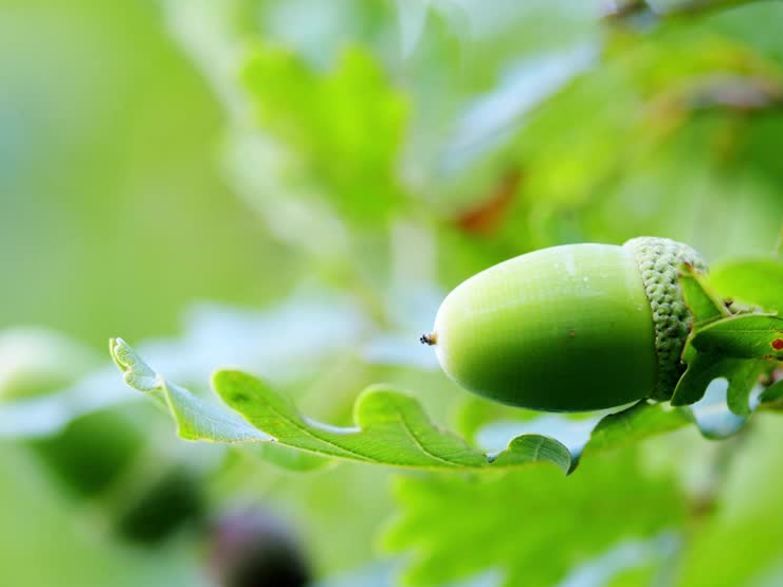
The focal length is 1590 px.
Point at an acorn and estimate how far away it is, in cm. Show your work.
Pixel: (569, 327)
Edge pixels: (425, 343), (686, 305)
Apparent span = √((686 - 425)² + (343 - 305)²) = 264 px
Actual span ≈ 2.7 cm
Distance = focal length · actual span / apparent span = 1590 · 2.7 / 264 = 16.3 cm
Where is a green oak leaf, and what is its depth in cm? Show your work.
Pixel: (297, 433)
Edge pixels: (126, 383), (569, 469)
Apparent span = √((569 - 126)² + (469 - 383)²) = 451 px
Actual span ≈ 4.7 cm
Distance = focal length · actual span / apparent span = 1590 · 4.7 / 451 = 16.6 cm
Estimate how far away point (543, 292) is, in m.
0.161
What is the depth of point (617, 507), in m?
0.220
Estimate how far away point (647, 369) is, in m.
0.163
